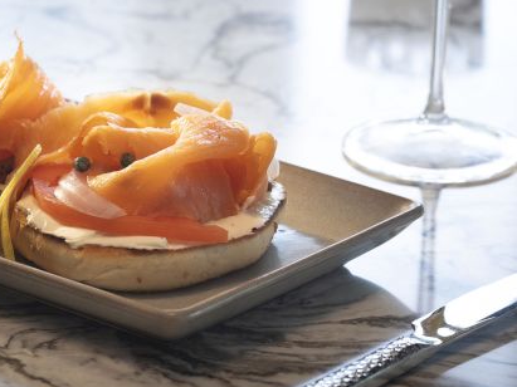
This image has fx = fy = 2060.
**I need the actual distance from the bagel half seen at (145,261) to the smoked salmon bagel seen at (146,192), not the on-screen one.**
1.1 inches

**Check whether the smoked salmon bagel seen at (146,192) measures more than 6 inches from side to side.**
no

**From end to end, how long is the sliced tomato seen at (128,221)?**
2.7 inches

**how big is the bagel half seen at (145,261) lengthwise**
3.4 inches

